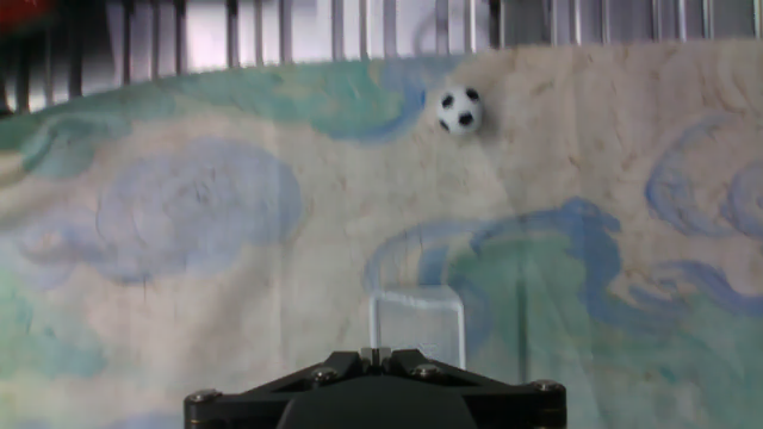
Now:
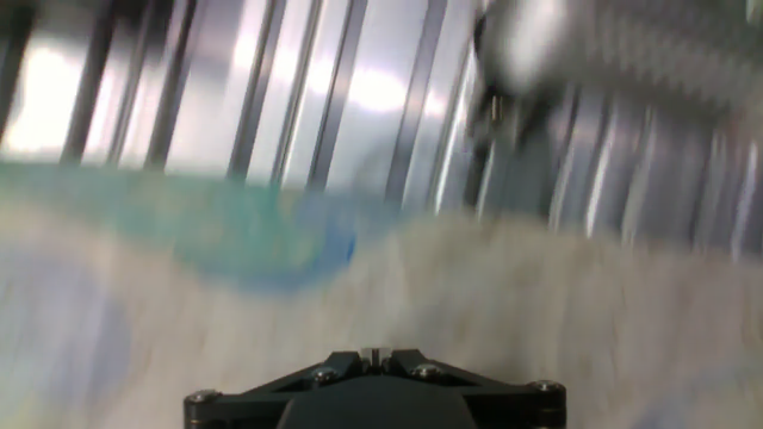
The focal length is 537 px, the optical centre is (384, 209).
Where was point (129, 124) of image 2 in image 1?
[264, 38]
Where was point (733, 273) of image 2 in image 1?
[684, 53]
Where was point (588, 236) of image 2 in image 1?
[579, 45]
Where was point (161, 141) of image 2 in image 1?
[286, 45]
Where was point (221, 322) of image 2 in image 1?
[349, 152]
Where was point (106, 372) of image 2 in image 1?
[284, 197]
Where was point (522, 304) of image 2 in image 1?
[544, 102]
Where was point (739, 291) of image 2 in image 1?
[690, 64]
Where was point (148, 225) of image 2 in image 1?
[290, 100]
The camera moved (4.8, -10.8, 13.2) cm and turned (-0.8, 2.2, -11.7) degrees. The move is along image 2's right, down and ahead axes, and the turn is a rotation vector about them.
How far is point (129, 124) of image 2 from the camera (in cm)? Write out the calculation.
In image 1: (264, 38)
Lens distortion: small
Corrected for the turn = (264, 38) rotated by (0.8, -2.2, 11.7) degrees = (280, 5)
Parallax in x = 280 − 129 = 151 px
Pixels from centre = 280 − 384 = -104 px
Depth = (focal length × move right − pixels from centre × move ahead) / parallax = (537 × 4.8 − (-104) × 13.2) / 151 = (2577.6 − (-1372.8)) / 151 = 3950.4 / 151 = 26.2 cm
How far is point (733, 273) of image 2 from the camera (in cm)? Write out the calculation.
In image 1: (684, 53)
Lens distortion: small
Corrected for the turn = (684, 53) rotated by (0.8, -2.2, 11.7) degrees = (684, 109)
Parallax in y = 109 − 273 = -164 px
Pixels from centre = 109 − 209 = -100 px
Depth = (focal length × move down − pixels from centre × move ahead) / parallax = (537 × (-10.8) − (-100) × 13.2) / (-164) = (-5799.6 − (-1320)) / (-164) = -4479.6 / (-164) = 27.3 cm
